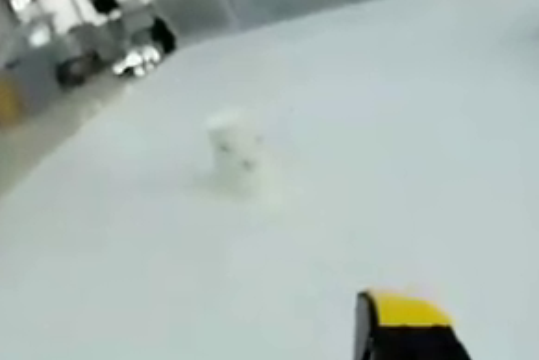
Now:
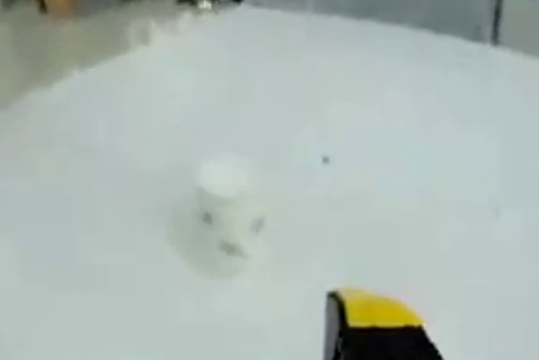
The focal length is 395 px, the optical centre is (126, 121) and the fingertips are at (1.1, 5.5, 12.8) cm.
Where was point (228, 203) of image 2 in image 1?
[236, 129]
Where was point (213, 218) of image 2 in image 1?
[228, 146]
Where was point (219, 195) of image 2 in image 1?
[227, 126]
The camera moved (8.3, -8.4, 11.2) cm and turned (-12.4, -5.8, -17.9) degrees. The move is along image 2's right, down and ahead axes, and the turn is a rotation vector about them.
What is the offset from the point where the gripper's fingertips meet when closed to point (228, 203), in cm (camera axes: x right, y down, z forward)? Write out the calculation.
In image 1: (236, 129)
Lens distortion: small
With the camera's turn undone = (236, 129) rotated by (12.4, 5.8, 17.9) degrees = (287, 84)
Disparity in y = 84 - 203 = -119 px
Pixels from centre = 84 - 121 = -37 px
Depth = (focal length × move down - pixels from centre × move ahead) / disparity = (395 × (-8.4) - (-37) × 11.2) / (-119) = (-3318 - (-414.4)) / (-119) = -2903.6 / (-119) = 24.4 cm
Right of the camera ≈ 6.6 cm
Down from the camera ≈ 5.3 cm
Offset = (right, down, depth) - fingertips = (6.6, 5.3, 24.4) - (1.1, 5.5, 12.8) = (5.5, -0.2, 11.6) cm
Between the fingers? no
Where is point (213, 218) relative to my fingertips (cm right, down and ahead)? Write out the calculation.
In image 1: (228, 146)
Lens distortion: small
With the camera's turn undone = (228, 146) rotated by (12.4, 5.8, 17.9) degrees = (272, 99)
Disparity in y = 99 - 218 = -119 px
Pixels from centre = 99 - 121 = -22 px
Depth = (focal length × move down - pixels from centre × move ahead) / disparity = (395 × (-8.4) - (-22) × 11.2) / (-119) = (-3318 - (-246.4)) / (-119) = -3071.6 / (-119) = 25.8 cm
Right of the camera ≈ 5.9 cm
Down from the camera ≈ 6.5 cm
Offset = (right, down, depth) - fingertips = (5.9, 6.5, 25.8) - (1.1, 5.5, 12.8) = (4.8, 1.0, 13.0) cm
Between the fingers? no
